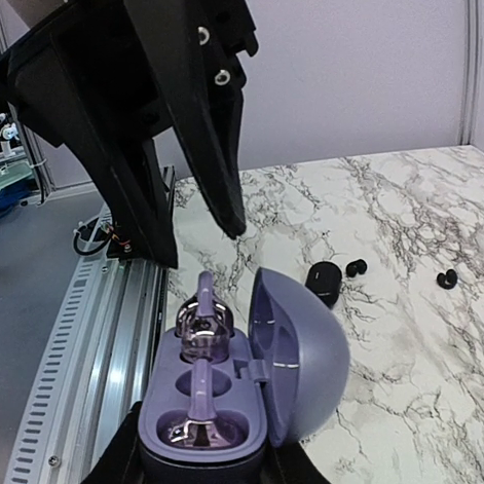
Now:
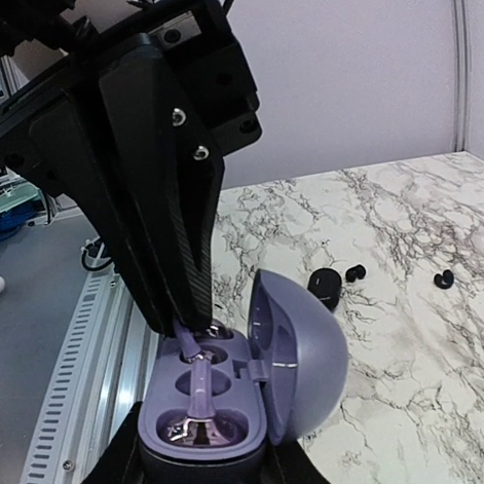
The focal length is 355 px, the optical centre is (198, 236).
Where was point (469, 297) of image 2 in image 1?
[471, 299]
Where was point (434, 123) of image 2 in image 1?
[440, 115]
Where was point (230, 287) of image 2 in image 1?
[226, 277]
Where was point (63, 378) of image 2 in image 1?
[51, 368]
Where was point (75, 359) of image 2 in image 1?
[64, 348]
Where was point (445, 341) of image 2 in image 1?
[446, 345]
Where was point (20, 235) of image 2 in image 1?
[12, 215]
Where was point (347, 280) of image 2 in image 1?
[348, 274]
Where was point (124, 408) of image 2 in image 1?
[113, 401]
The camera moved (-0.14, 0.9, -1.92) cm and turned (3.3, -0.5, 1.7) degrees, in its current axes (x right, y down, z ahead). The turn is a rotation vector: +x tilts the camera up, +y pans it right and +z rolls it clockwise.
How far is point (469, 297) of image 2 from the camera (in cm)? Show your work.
Match in image 1: (471, 299)
Lens distortion: too large to triangulate
Depth ≈ 32.9 cm
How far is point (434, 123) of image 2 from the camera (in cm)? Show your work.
Match in image 1: (440, 115)
Lens distortion: too large to triangulate
Depth ≈ 71.2 cm
